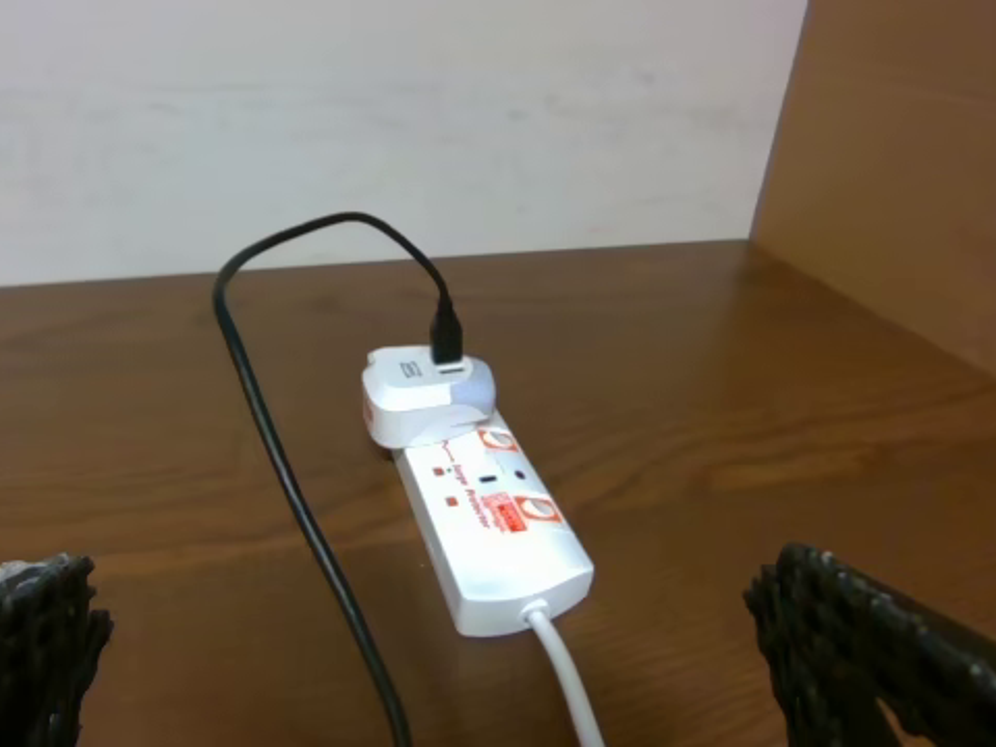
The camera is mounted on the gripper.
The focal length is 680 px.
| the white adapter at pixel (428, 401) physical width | 6.9 centimetres |
